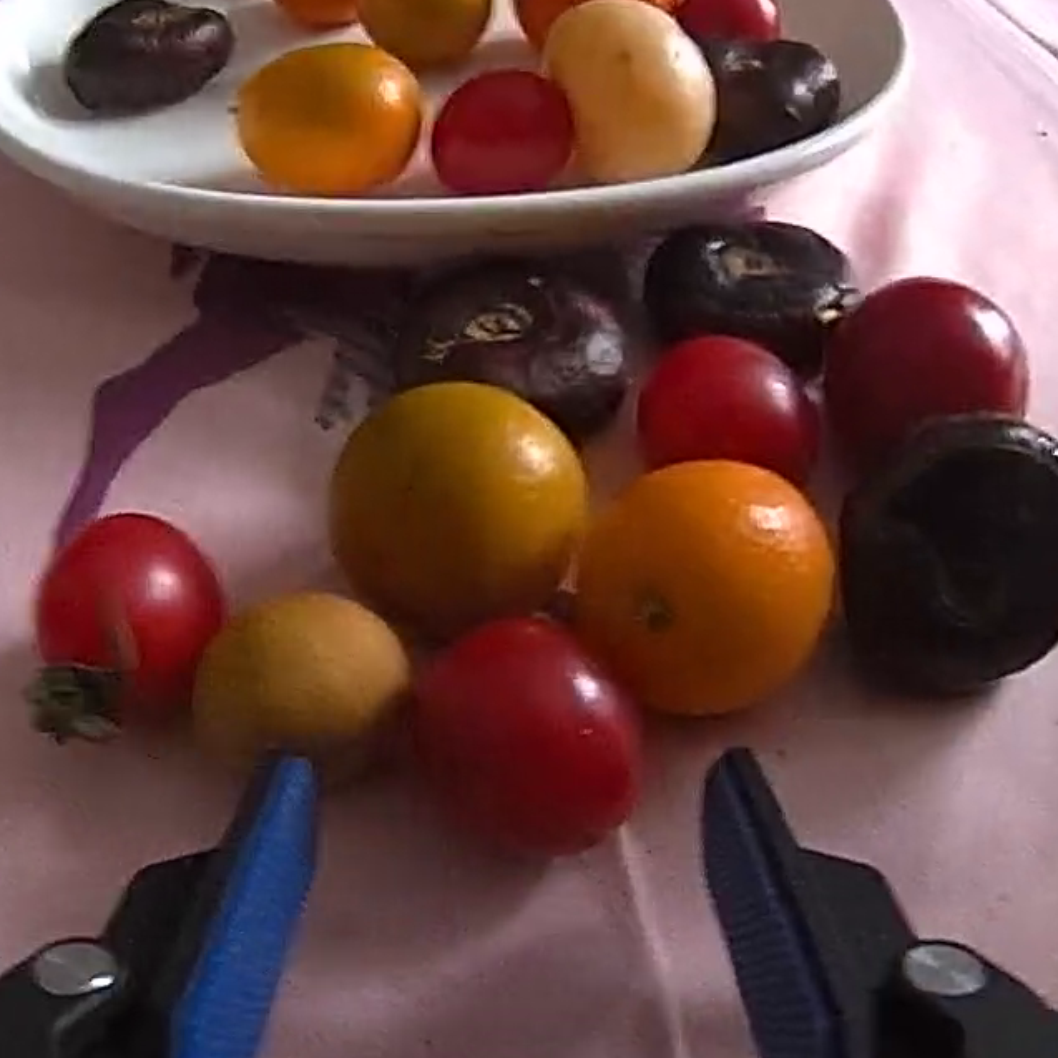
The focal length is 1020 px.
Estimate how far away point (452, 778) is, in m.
0.122
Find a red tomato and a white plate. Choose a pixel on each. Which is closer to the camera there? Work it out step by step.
Red tomato: pixel (525, 736), depth ≈ 11.8 cm
White plate: pixel (829, 138), depth ≈ 19.2 cm
Compare the depths: 11.8 < 19.2
Answer: red tomato
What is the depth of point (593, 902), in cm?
13.0
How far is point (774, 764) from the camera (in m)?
0.143
